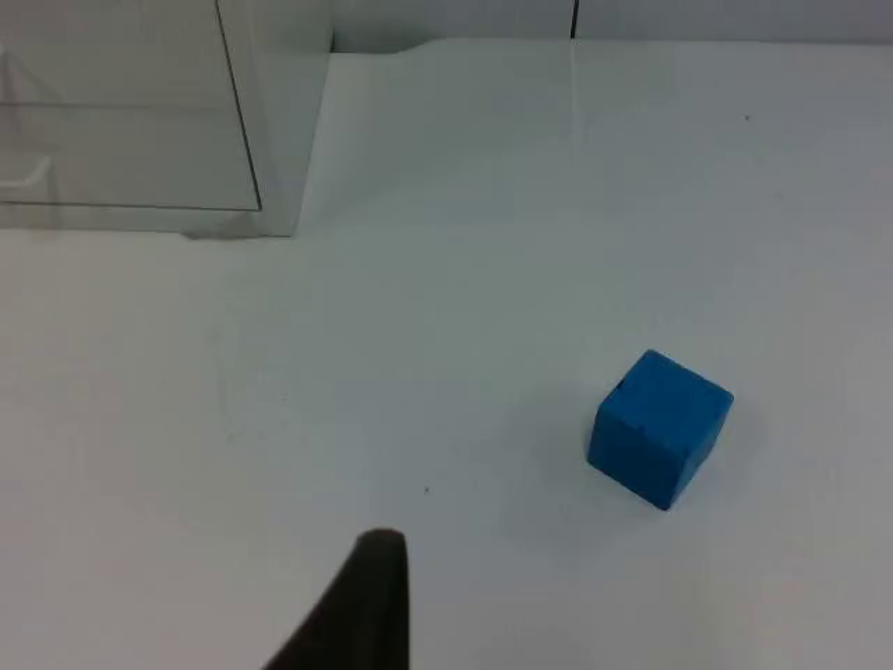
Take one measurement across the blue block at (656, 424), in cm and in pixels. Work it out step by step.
Actual size ~ 6.8 cm
Edges: (620, 482), (691, 371)
Size in the image = sqrt((691 - 620)**2 + (482 - 371)**2) = 132 px
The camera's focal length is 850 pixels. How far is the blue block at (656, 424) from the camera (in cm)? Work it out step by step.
Distance from the camera = focal length * actual size / size in the image = 850 * 6.8 / 132 = 43.8 cm
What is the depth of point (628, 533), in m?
0.425
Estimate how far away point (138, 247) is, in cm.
55.9
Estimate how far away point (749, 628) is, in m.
0.395
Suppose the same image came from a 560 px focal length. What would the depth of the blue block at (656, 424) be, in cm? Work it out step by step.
Distance from the camera = focal length * actual size / size in the image = 560 * 6.8 / 132 = 28.8 cm
